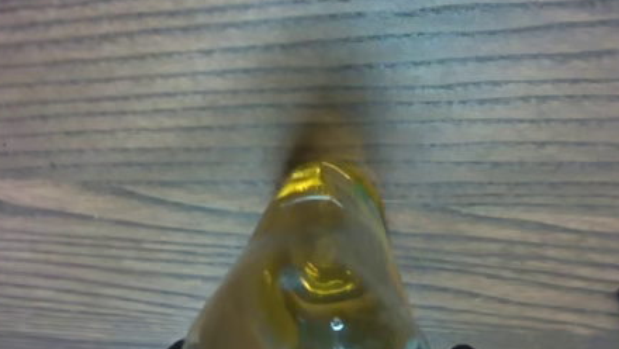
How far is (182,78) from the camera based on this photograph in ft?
0.61

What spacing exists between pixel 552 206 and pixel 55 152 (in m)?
0.21

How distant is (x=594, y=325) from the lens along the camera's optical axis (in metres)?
0.19

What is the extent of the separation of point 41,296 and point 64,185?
0.05 metres

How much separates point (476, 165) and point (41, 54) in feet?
0.59

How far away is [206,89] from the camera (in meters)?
0.19

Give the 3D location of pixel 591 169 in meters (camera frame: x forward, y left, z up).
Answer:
(0.180, -0.116, 0.002)

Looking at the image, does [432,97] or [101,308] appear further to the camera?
[101,308]

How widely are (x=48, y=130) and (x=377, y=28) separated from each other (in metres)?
0.14

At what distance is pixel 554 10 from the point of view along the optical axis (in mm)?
172

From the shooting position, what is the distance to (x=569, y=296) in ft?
0.62

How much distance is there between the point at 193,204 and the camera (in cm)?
19.5

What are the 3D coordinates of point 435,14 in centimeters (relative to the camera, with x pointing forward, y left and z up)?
(17.5, -4.9, 6.1)

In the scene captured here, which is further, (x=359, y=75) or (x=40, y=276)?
(x=40, y=276)

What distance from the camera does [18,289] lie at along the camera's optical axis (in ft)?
0.68

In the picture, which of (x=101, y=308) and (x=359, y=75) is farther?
(x=101, y=308)

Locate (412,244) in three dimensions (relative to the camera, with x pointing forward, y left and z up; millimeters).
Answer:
(191, -44, -30)

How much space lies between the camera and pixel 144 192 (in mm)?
195

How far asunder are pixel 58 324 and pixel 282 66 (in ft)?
0.50

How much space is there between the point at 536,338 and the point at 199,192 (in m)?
0.16

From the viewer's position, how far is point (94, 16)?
185 millimetres
